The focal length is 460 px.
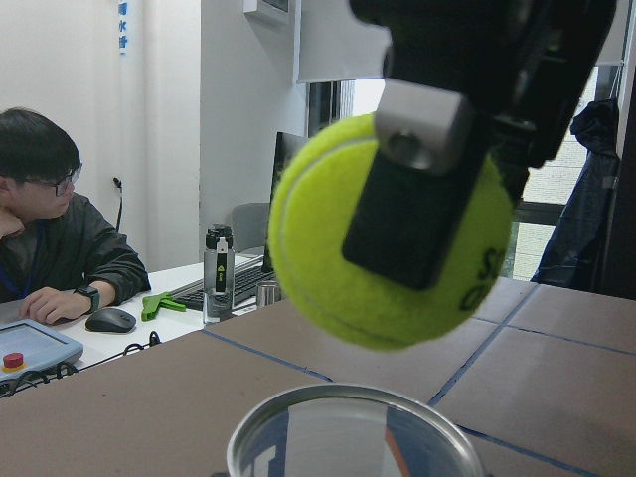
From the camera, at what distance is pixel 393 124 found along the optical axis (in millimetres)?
124

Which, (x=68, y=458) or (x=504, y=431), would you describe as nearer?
(x=68, y=458)

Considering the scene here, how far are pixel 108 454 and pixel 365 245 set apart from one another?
43.0 centimetres

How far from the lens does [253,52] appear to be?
2.564 metres

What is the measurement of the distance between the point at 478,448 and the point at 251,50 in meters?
2.478

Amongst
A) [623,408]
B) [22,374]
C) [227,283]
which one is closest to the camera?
[623,408]

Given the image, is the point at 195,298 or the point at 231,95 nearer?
the point at 195,298

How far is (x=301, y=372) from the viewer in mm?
646

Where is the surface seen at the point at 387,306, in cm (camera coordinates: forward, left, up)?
(15.4, -2.3, -2.2)

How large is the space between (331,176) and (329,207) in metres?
0.010

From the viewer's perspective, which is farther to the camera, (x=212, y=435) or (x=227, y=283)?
(x=227, y=283)

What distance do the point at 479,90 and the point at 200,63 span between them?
239.1cm

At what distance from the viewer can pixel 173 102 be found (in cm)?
238.0

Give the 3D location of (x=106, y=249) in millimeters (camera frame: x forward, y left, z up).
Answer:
(1266, 580, -24)

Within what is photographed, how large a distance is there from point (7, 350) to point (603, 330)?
3.627 feet

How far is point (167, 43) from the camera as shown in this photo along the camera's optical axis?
7.675 feet

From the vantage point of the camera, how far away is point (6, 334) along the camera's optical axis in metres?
0.896

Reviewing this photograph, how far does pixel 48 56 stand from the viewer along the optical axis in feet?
7.554

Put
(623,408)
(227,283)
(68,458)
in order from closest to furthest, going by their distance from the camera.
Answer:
(68,458), (623,408), (227,283)

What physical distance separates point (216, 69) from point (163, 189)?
27.25 inches

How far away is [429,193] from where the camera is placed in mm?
133

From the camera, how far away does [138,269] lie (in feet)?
4.214

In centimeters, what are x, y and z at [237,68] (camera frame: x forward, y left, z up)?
(247.7, 43.6, 92.8)
